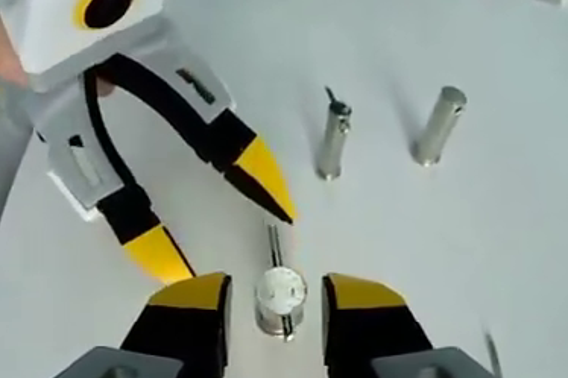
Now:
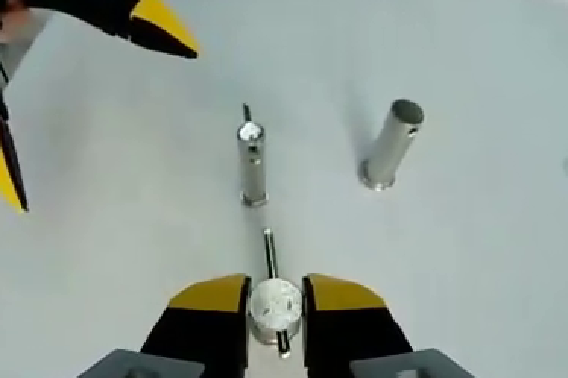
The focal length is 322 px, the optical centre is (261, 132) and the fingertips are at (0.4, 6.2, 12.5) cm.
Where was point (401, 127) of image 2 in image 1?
[449, 107]
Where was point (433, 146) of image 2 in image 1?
[467, 133]
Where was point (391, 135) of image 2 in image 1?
[438, 117]
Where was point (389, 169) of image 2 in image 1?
[436, 147]
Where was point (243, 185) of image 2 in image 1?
[320, 159]
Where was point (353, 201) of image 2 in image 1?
[407, 175]
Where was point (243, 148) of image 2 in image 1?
[332, 120]
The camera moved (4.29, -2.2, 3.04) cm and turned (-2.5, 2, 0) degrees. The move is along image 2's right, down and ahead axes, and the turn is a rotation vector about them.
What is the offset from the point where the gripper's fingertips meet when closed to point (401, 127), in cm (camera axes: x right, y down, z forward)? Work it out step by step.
Match in image 1: (449, 107)
Lens distortion: too large to triangulate
Estimated depth ~ 15.9 cm
Right of the camera ~ 7.4 cm
Down from the camera ~ -0.3 cm
From the fingertips = (right, down, depth) - fingertips = (7.4, -0.3, 15.9) - (0.4, 6.2, 12.5) = (7.0, -6.5, 3.4) cm
Would the fingertips close on that exact spot? no
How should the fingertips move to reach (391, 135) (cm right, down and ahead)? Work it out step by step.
Match in image 1: (438, 117)
Lens distortion: too large to triangulate
Estimated depth ~ 16.8 cm
Right of the camera ~ 7.2 cm
Down from the camera ~ 0.2 cm
From the fingertips = (right, down, depth) - fingertips = (7.2, 0.2, 16.8) - (0.4, 6.2, 12.5) = (6.8, -6.0, 4.3) cm
Would the fingertips close on that exact spot? no
